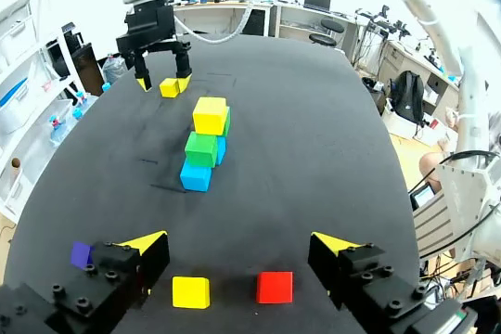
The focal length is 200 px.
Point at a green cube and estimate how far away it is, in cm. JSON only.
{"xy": [201, 146], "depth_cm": 20.7}
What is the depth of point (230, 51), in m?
0.521
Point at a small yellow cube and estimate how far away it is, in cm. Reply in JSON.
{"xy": [170, 87], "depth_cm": 34.6}
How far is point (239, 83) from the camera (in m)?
0.398
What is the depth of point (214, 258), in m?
0.191
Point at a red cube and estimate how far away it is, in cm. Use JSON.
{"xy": [276, 285], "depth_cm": 14.8}
